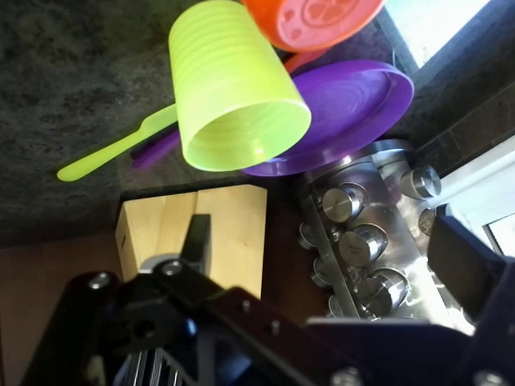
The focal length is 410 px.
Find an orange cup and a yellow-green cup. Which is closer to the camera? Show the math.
Orange cup: pixel (308, 17), depth: about 15.6 cm
Yellow-green cup: pixel (230, 132), depth: about 25.9 cm
Compare the depths: 15.6 < 25.9
Closer: orange cup
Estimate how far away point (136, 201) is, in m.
0.463
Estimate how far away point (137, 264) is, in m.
0.431
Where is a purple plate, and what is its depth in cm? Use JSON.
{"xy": [355, 91], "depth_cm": 38.7}
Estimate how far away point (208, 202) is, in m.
0.490
